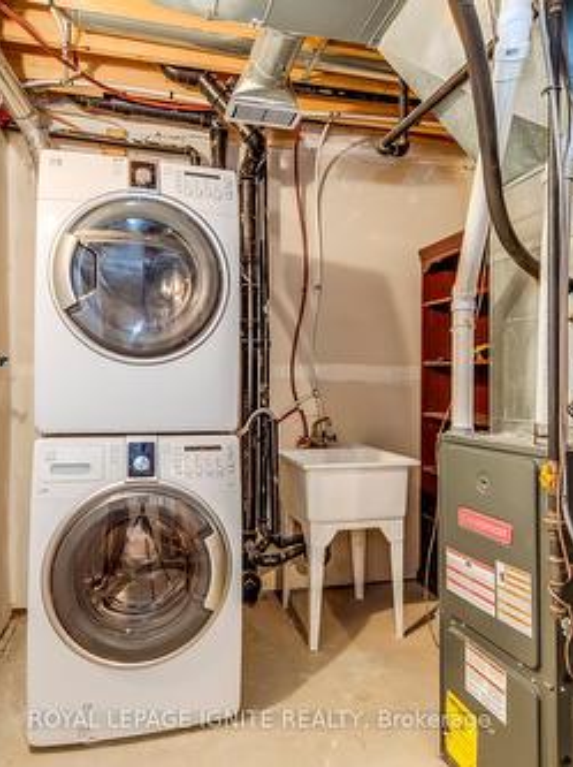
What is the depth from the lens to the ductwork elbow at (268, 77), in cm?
206.8
